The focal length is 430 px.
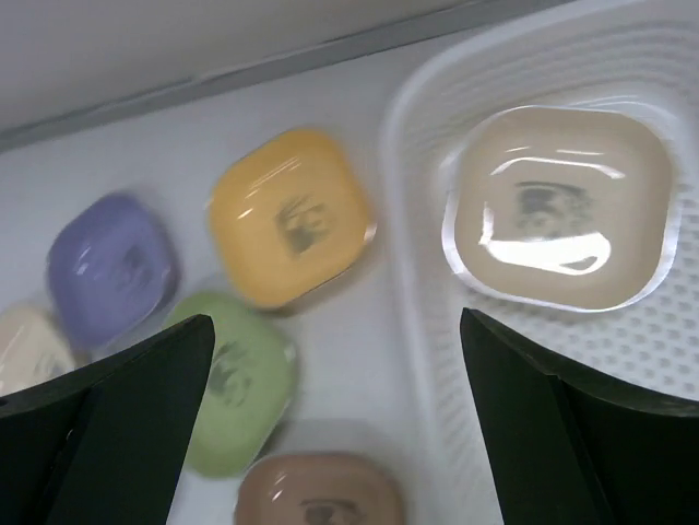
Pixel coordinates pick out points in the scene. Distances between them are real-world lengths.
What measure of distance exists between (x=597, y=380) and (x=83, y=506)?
10.1cm

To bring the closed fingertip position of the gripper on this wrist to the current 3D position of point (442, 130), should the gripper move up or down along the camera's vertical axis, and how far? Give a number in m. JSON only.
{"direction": "up", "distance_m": 0.124}

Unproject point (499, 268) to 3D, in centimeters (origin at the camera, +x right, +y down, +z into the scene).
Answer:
(11.5, 0.2, 33.6)

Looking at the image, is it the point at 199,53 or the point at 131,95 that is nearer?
the point at 199,53

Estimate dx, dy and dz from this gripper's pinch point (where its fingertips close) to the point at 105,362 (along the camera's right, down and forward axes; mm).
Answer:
(-52, 3, -49)

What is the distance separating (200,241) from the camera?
43.7 centimetres

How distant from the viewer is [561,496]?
79mm

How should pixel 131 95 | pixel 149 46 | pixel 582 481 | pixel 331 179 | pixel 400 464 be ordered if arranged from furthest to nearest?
pixel 131 95, pixel 149 46, pixel 331 179, pixel 400 464, pixel 582 481

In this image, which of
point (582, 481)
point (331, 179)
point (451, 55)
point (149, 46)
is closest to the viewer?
point (582, 481)

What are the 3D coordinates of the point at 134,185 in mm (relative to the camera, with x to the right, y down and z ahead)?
(-242, -89, 478)

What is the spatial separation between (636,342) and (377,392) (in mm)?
194

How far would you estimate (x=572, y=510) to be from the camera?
7.6cm

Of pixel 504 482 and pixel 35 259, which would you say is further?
pixel 35 259

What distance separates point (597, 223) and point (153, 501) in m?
0.329

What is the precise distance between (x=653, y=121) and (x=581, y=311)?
0.151 metres

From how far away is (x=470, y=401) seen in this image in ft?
1.077

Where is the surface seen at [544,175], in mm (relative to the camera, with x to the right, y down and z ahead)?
(151, -71, 337)

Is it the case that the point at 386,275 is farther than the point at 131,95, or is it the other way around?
the point at 131,95

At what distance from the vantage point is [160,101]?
0.493 m

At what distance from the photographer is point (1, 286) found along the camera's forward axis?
520 millimetres

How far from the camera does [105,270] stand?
0.467 meters

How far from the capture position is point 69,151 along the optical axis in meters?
0.523

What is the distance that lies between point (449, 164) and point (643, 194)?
0.472 feet

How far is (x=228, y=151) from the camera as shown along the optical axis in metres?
0.446

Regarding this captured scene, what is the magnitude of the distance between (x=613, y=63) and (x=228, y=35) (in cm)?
34.2

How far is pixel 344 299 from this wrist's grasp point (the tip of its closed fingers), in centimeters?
22.9

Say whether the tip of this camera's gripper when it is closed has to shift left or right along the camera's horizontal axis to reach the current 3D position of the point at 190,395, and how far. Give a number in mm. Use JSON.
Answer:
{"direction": "left", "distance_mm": 42}
